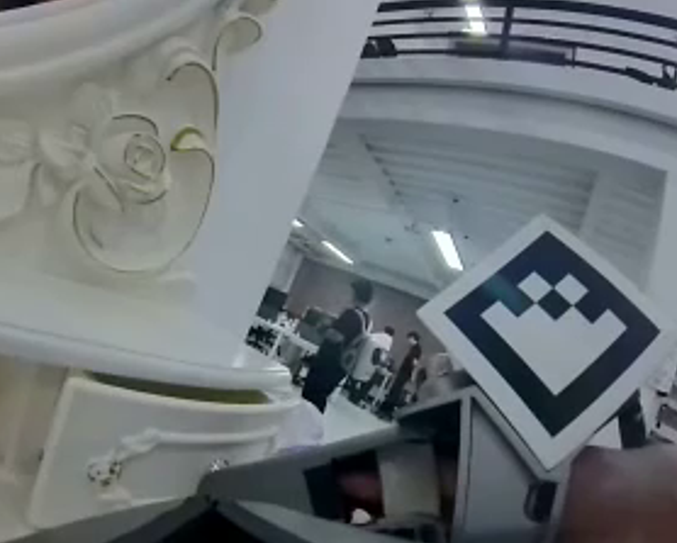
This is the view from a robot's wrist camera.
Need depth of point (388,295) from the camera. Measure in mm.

5450 millimeters.

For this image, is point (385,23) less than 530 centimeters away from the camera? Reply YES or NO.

YES.

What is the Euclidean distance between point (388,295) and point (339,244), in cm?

108.4 centimeters.

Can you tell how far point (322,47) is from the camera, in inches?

17.7 inches.

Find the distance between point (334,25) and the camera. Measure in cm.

46.0 centimeters.

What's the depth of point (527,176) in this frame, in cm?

316.9 centimeters.

